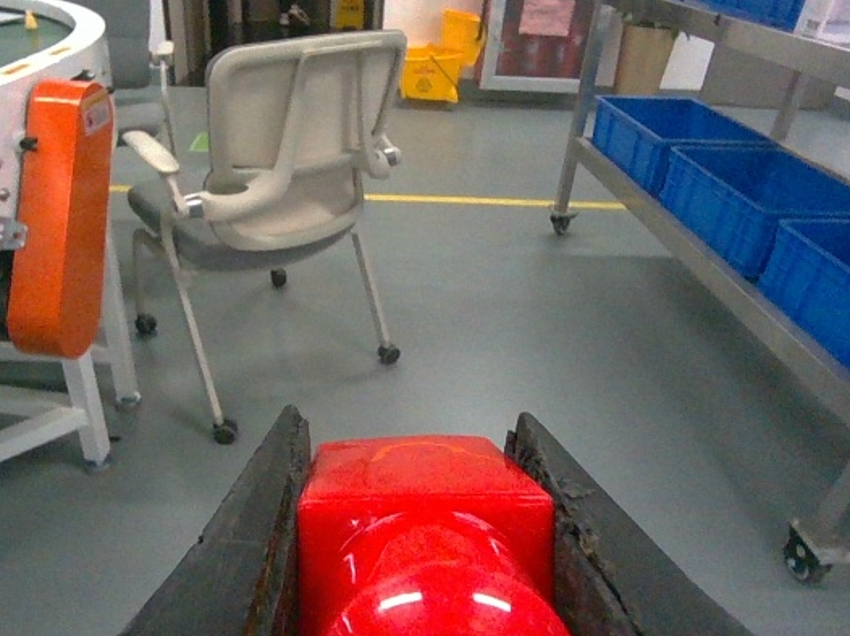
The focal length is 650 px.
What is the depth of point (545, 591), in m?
0.07
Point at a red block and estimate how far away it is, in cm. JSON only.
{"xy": [424, 531], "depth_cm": 7.4}
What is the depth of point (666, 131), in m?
2.17
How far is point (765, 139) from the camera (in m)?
1.85
